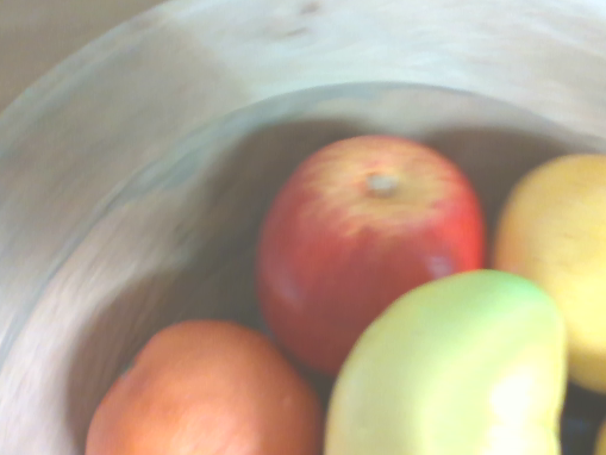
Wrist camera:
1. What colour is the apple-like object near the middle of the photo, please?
It is red, with a yellowish patch at the top.
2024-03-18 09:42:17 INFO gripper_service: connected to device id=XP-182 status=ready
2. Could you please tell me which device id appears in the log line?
The device id in the log line is XP-182.
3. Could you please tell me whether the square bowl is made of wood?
The bowl is round, not square.
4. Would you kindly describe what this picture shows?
A slightly blurry close-up shows several pieces of fruit, or fruit-like objects, resting in a round, pale bowl.
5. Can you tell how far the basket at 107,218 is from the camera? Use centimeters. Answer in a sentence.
The estimated depth of the basket at 107,218 from the camera is 25 cm.
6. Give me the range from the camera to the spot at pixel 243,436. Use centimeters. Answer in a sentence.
The z-distance from the camera to the spot at pixel 243,436 is 22 cm.
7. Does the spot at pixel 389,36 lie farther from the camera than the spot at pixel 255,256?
no
